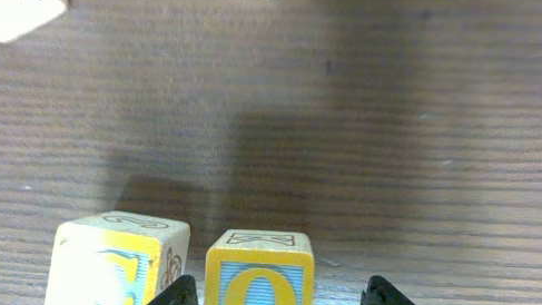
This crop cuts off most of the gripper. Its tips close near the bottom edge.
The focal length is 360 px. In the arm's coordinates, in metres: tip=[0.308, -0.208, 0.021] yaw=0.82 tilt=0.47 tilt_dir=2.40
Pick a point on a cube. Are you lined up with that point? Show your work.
Cube: pixel (120, 251)
Where the gripper would land: (274, 295)
Offset right in the picture ≈ -0.042 m
Offset up in the picture ≈ 0.011 m
Picture right, in the arm's axes = (cos(yaw), sin(yaw)) = (cos(0.82), sin(0.82)) = (0.682, 0.731)
Picture up, in the arm's axes = (-sin(yaw), cos(yaw)) = (-0.731, 0.682)
Move = offset right × picture right + offset up × picture up = -0.042 × (0.682, 0.731) + 0.011 × (-0.731, 0.682) = (-0.037, -0.023) m
Goal = tip + move = (0.308, -0.208) + (-0.037, -0.023) = (0.271, -0.231) m
Length of the move = √((-0.037)² + (-0.023)²) = 0.044 m
Lined up (within 0.02 m)? 0.044 ≥ 0.02, so no
